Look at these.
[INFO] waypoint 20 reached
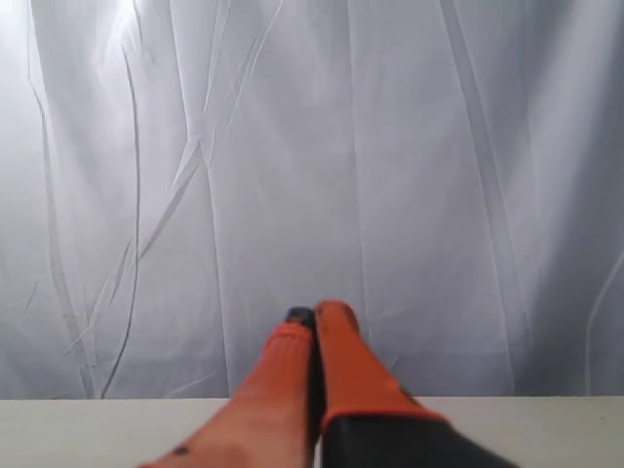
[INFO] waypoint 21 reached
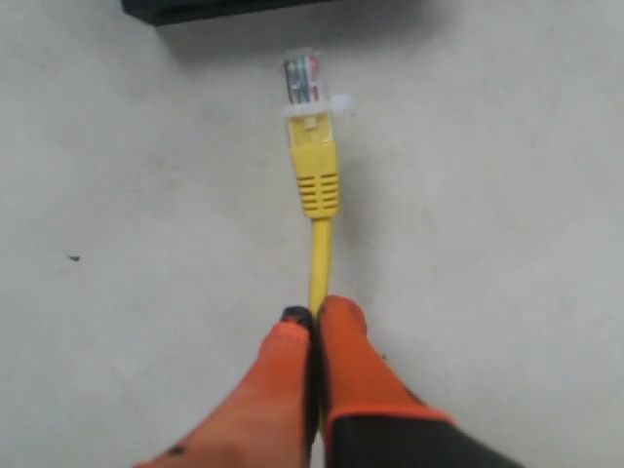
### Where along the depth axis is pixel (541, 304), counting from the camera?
161mm

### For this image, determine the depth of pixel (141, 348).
163mm

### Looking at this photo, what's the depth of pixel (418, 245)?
158mm

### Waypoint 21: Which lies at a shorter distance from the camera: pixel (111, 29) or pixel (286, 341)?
Pixel (286, 341)

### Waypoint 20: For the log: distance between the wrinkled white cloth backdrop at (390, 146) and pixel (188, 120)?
338mm

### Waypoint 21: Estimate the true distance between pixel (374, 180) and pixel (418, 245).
26mm

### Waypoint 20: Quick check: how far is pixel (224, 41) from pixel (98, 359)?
616mm

